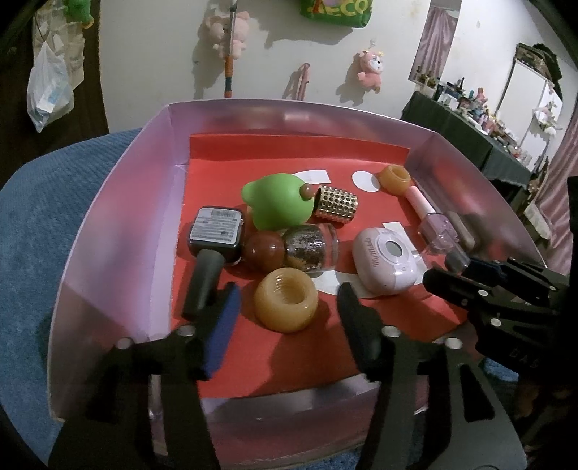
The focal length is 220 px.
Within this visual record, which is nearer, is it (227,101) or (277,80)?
(227,101)

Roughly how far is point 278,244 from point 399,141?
8.22 inches

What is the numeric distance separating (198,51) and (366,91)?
0.941 meters

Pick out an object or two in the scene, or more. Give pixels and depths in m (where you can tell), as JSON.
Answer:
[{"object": "glitter-filled jar", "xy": [311, 248], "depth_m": 0.128}, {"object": "amber ring", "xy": [285, 300]}, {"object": "green avocado toy", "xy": [276, 206], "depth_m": 0.131}, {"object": "shallow pink-walled box", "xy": [119, 203], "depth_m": 0.092}, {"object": "studded gold cylinder", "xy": [334, 206], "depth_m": 0.164}, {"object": "dark polish bottle", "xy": [217, 231], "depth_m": 0.131}]

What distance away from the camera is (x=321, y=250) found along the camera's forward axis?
5.08 inches

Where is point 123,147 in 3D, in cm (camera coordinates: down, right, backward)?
(-10.9, -21.4, -21.9)

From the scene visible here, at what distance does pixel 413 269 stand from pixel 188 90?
117.5 centimetres

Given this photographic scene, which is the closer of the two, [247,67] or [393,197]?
[393,197]

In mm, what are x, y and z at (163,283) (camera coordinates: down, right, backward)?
(33, -76, -121)

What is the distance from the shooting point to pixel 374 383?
99 millimetres

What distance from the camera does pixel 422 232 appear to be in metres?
0.178

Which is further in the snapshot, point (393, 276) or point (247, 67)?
point (247, 67)

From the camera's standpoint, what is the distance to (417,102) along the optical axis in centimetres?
107.8

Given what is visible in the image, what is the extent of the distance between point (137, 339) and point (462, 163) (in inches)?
13.02

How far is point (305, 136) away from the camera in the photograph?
20.8cm

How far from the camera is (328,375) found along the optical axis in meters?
0.101

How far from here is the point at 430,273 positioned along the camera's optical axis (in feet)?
0.423

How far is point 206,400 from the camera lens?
0.082 m
